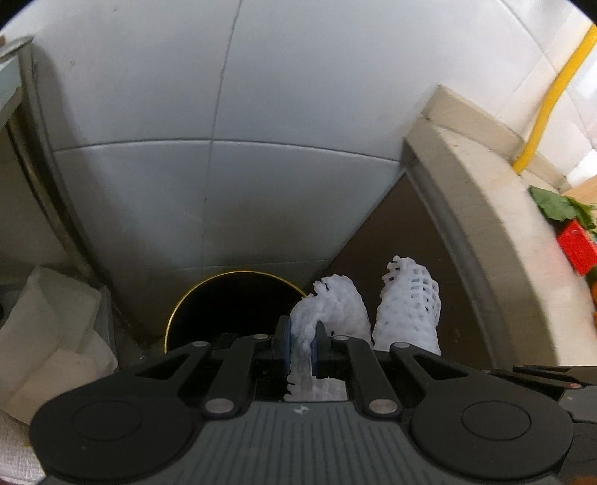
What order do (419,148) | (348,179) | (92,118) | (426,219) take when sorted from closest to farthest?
(92,118)
(419,148)
(426,219)
(348,179)

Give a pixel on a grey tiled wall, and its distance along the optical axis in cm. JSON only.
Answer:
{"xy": [149, 112], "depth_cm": 18.3}

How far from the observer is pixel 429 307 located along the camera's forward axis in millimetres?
185

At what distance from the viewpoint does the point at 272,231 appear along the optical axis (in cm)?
38.3

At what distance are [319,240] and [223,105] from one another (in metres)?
0.270

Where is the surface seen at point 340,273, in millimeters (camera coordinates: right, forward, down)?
(68, 474, 27)

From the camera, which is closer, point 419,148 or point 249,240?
point 419,148

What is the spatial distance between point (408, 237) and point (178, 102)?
283 mm

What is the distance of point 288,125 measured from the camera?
238 mm

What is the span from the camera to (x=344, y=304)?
16.4 cm

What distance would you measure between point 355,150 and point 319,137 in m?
0.049

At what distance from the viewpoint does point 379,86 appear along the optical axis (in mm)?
214

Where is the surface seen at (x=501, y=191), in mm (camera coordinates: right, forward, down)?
(200, 218, -66)

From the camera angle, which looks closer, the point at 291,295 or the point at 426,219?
the point at 426,219

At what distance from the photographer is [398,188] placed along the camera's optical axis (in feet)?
1.065

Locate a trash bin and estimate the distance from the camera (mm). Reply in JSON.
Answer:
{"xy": [209, 295], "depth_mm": 392}

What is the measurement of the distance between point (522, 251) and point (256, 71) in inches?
10.16

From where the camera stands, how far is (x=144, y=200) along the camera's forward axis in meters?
0.267

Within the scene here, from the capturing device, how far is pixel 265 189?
1.008 feet

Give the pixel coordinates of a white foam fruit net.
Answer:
(332, 310)
